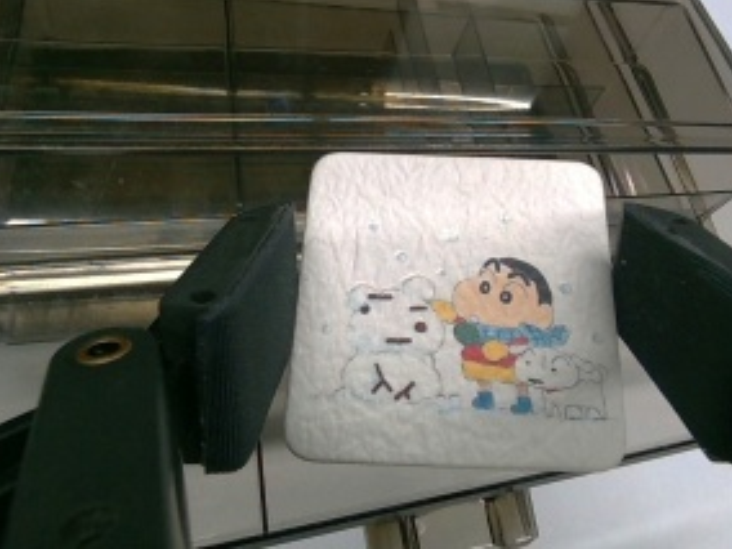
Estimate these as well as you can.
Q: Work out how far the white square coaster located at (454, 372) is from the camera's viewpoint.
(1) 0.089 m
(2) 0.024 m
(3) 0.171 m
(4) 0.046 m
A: (1) 0.089 m
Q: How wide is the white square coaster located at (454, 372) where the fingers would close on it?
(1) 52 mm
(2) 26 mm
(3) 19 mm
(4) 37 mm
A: (1) 52 mm
